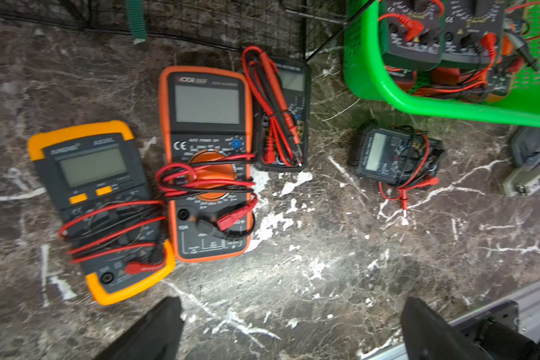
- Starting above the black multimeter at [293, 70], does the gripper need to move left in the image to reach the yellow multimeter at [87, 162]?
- yes
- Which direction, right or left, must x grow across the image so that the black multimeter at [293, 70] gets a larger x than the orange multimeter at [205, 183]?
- right
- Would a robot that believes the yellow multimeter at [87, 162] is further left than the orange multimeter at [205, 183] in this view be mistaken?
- no
